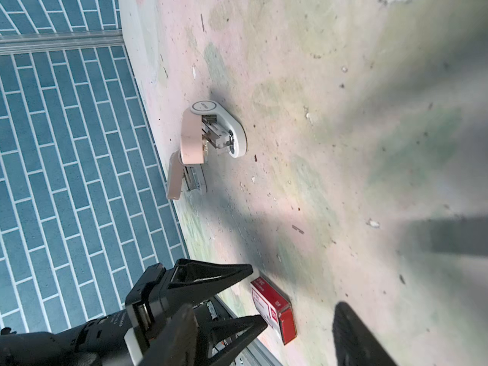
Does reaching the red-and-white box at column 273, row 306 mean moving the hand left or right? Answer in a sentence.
With respect to the fingers, the red-and-white box at column 273, row 306 is located on the right.
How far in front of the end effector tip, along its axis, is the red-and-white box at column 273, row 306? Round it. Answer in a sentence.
Ignoring sideways offset, the red-and-white box at column 273, row 306 is ahead of the fingertips along the tool axis by 8 centimetres.
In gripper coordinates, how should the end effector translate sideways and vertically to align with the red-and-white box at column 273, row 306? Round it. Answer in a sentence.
To center the red-and-white box at column 273, row 306 on the tool axis, the gripper moves 1 centimetre right and 10 centimetres down.
